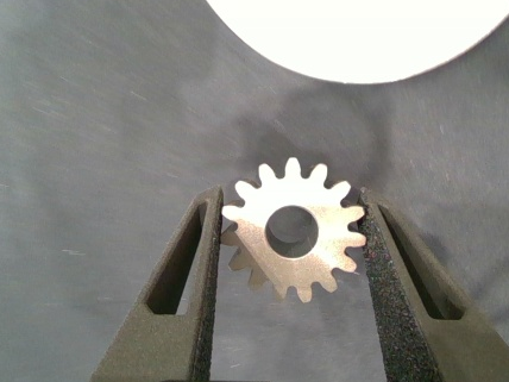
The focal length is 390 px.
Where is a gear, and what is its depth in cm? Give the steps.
Location: (297, 270)
Endpoints: (279, 295), (303, 178)
Apparent span = sqrt((303 - 279)^2 + (295 - 178)^2) = 119 px
True span ≈ 3.5 cm
Distance = focal length * true span / apparent span = 390 * 3.5 / 119 = 11.5 cm
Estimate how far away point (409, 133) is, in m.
0.159
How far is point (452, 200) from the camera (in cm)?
16.4
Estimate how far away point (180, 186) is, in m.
0.168
